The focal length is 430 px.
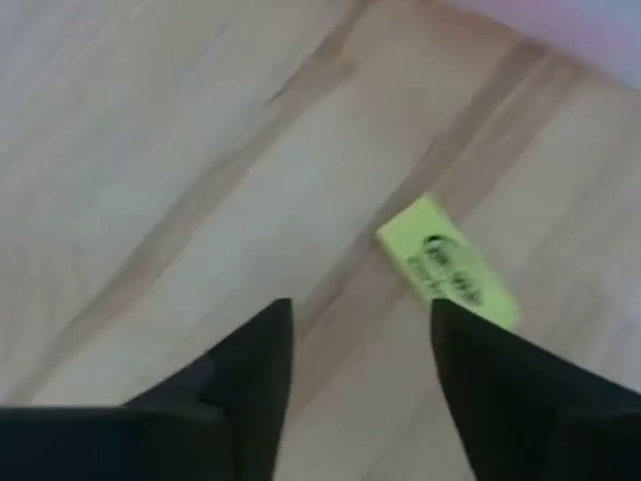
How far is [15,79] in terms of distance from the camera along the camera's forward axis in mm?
123

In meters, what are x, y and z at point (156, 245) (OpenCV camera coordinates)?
(-0.046, 0.001, 0.123)

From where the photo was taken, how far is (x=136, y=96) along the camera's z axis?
0.126 meters

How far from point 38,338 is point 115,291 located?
2.4 centimetres

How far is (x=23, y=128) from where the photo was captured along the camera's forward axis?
4.82 inches

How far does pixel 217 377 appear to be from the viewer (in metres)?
0.067

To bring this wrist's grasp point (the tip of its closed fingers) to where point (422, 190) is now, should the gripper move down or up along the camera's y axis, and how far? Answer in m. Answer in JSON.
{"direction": "up", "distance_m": 0.035}

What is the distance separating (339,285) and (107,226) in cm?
6.8

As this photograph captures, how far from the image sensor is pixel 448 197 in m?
0.132

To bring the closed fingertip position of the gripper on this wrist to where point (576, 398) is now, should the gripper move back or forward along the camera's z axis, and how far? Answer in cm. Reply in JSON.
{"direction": "back", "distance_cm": 5.1}

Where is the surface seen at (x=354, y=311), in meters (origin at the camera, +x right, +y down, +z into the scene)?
(0.010, 0.021, 0.127)

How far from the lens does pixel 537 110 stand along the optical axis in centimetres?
13.6

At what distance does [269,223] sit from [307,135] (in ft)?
0.095

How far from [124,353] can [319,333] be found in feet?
0.179

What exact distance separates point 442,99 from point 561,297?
0.235ft

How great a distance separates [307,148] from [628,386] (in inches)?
4.88

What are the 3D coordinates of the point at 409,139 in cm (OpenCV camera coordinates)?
(2.7, -3.1, 13.2)

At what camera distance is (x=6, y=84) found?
123 millimetres

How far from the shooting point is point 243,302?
0.124 meters

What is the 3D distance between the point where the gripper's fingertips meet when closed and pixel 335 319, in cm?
1.8

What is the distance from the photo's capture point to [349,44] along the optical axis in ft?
0.435

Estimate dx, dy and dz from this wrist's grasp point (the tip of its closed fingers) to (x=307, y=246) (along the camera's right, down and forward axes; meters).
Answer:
(-0.015, -0.018, 0.018)
